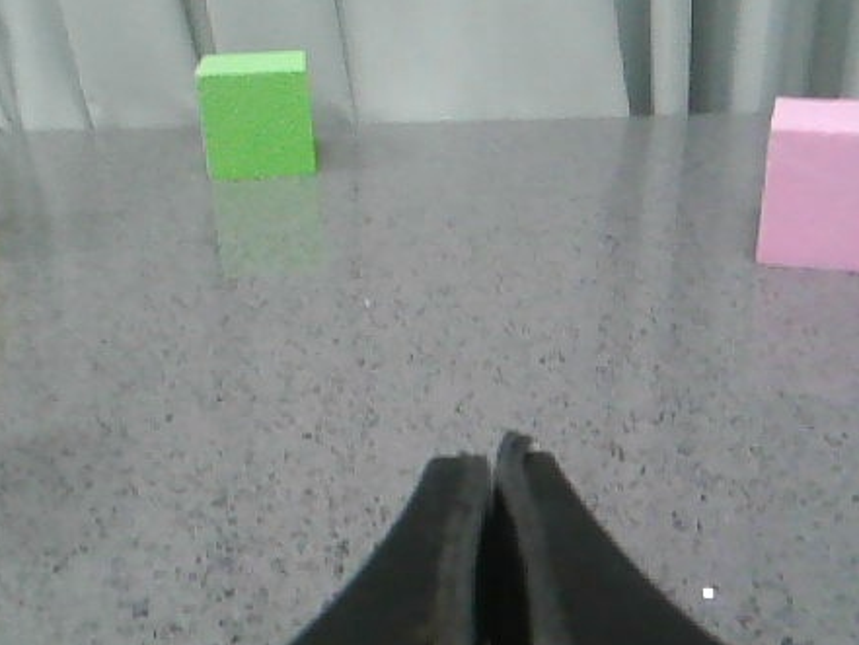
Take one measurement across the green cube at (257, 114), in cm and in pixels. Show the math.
Actual span ~ 5.9 cm
Opposite edges: (204, 119), (310, 110)
Span in the image = sqrt((310 - 204)**2 + (119 - 110)**2) = 106 px
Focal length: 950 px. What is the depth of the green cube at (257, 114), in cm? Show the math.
Distance = focal length * actual span / span in the image = 950 * 5.9 / 106 = 52.9 cm
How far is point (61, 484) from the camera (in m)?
0.281
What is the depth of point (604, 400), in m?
0.316
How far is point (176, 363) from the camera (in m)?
0.348
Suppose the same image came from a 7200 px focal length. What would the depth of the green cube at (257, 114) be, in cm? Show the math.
Distance = focal length * actual span / span in the image = 7200 * 5.9 / 106 = 400.8 cm
